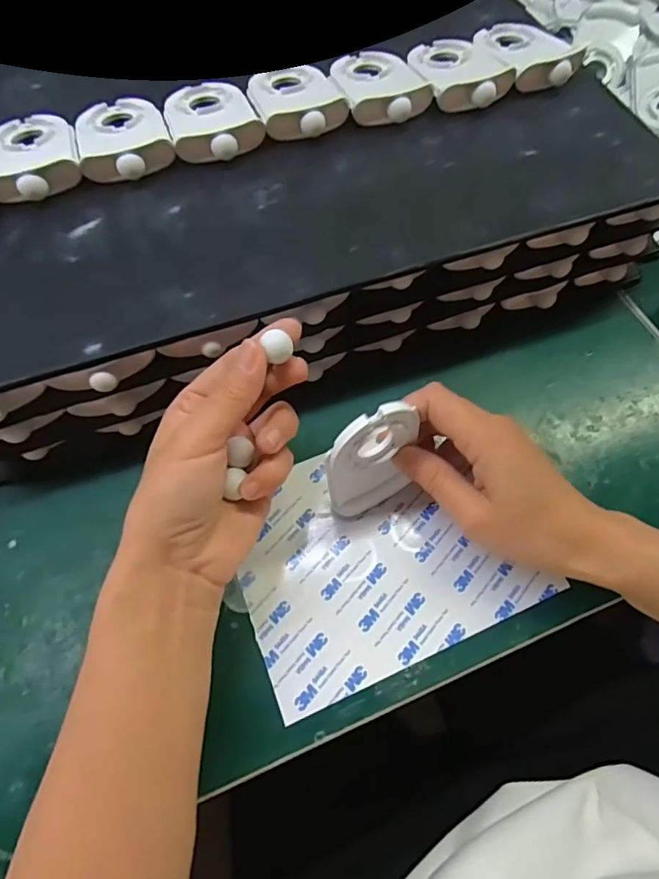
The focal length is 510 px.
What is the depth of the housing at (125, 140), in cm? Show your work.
Edges: (76, 140), (171, 140)
Physical span ≈ 6.3 cm
Span in pixels = 171 − 76 = 95 px
Distance = focal length × physical span / span in pixels = 510 × 6.3 / 95 = 33.8 cm
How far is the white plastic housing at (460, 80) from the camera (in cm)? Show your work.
Edges: (413, 70), (514, 70)
Physical span ≈ 7.2 cm
Span in pixels = 514 − 413 = 101 px
Distance = focal length × physical span / span in pixels = 510 × 7.2 / 101 = 36.4 cm
